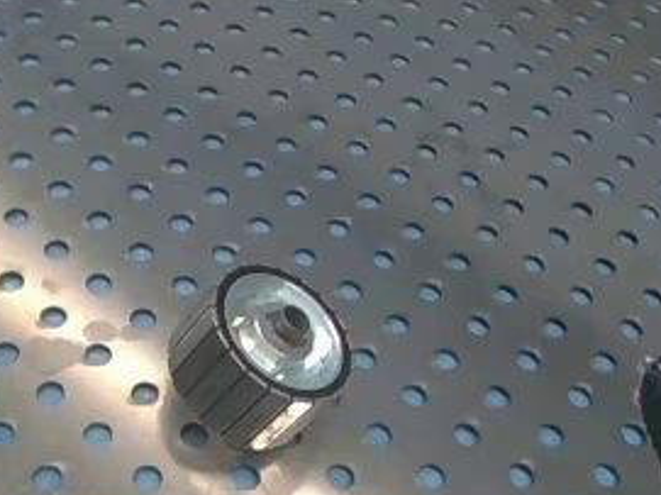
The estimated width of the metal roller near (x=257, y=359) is 0.042 metres.
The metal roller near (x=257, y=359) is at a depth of 0.215 metres.
